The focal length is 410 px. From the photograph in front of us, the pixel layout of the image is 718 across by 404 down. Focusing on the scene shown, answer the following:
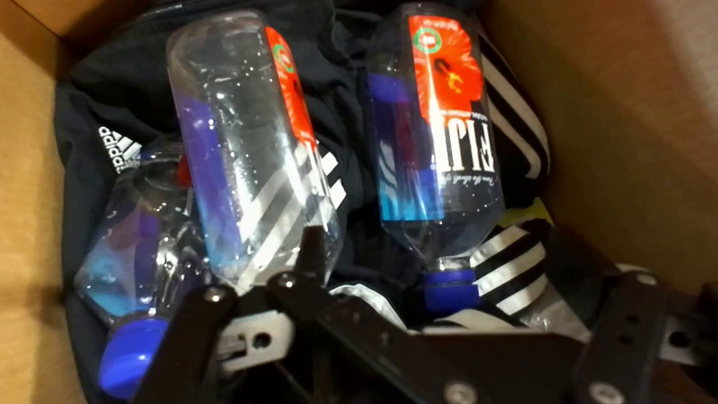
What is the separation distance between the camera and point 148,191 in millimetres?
238

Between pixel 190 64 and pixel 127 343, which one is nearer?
pixel 127 343

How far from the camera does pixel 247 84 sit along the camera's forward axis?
0.660ft

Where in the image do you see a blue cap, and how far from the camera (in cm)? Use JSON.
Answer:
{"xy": [133, 354], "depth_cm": 16.9}

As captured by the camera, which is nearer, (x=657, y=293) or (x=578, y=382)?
(x=578, y=382)

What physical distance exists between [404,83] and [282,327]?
0.550 feet

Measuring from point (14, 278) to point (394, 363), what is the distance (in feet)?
0.641

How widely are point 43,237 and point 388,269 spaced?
0.195m

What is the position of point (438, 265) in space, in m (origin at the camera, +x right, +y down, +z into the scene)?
(0.045, 0.036, 0.238)

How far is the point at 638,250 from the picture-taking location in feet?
0.826

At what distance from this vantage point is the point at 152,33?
0.251m

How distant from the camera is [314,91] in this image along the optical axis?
0.276 metres

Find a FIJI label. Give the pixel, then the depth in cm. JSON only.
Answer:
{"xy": [454, 135], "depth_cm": 22.4}

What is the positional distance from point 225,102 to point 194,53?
0.031m

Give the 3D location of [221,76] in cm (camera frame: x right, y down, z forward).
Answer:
(-6.8, -6.2, 20.1)

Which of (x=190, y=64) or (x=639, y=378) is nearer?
(x=639, y=378)

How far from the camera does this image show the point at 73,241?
0.226 meters

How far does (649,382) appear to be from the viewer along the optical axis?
2.87 inches

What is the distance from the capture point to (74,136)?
0.252 meters
